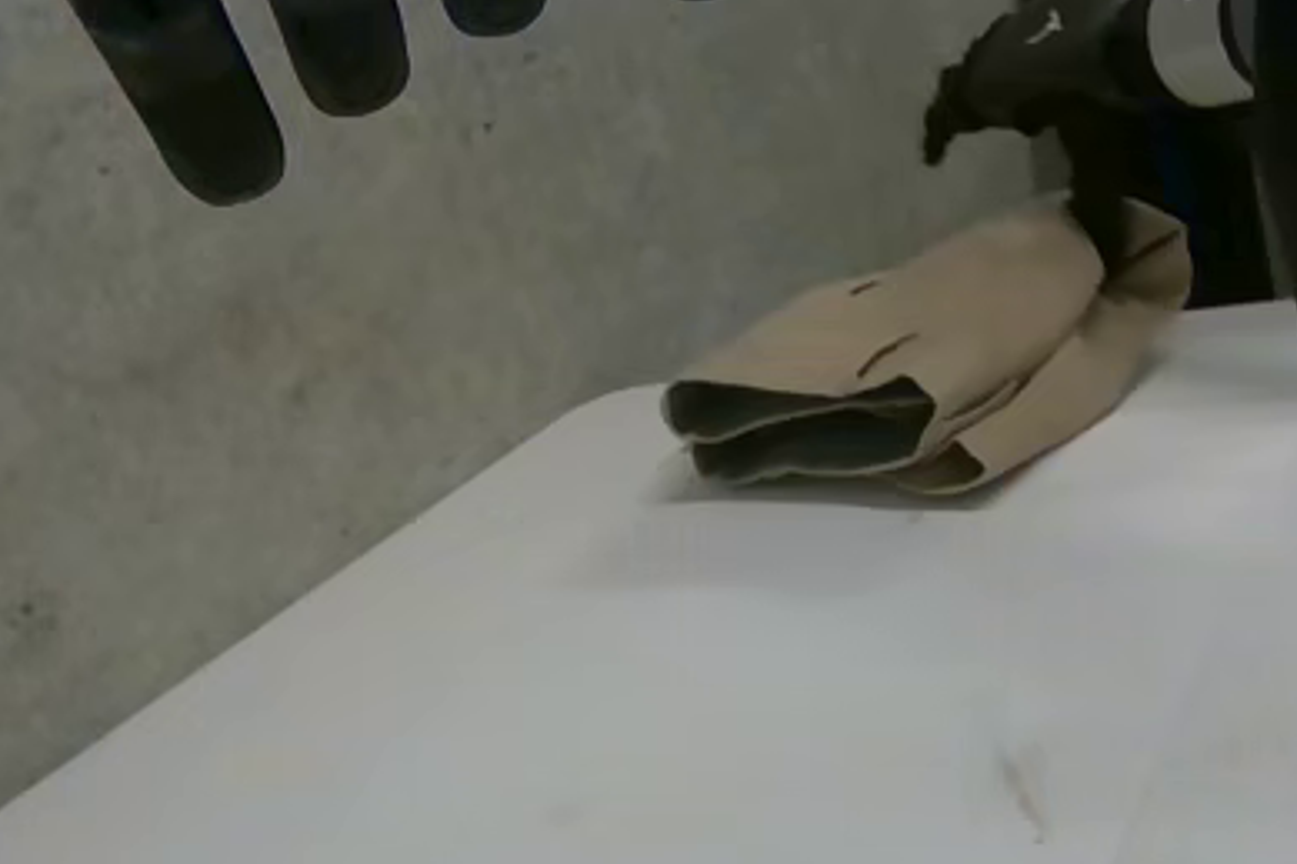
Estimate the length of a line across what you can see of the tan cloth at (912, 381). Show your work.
Physical span ≈ 27.2 cm
Edge pixels: (699, 465), (1187, 274)
Span in the image = √((1187 − 699)² + (465 − 274)²) = 524 px
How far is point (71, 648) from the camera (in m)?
0.671
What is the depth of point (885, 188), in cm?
137.3
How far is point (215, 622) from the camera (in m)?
0.737
